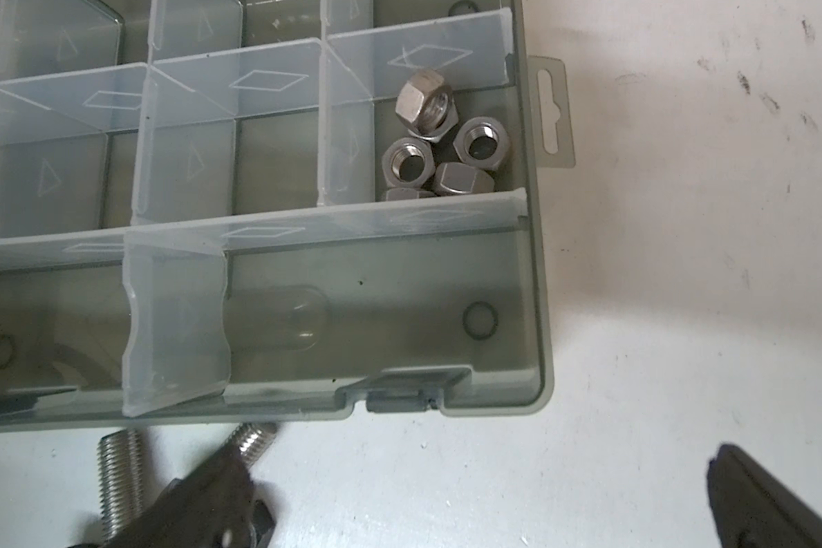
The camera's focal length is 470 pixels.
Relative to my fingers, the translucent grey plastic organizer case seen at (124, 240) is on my left.
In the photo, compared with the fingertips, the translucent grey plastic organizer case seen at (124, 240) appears higher.
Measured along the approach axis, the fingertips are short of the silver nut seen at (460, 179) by 11.6cm.
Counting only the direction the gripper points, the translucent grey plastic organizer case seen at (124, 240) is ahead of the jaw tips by 8.4cm.
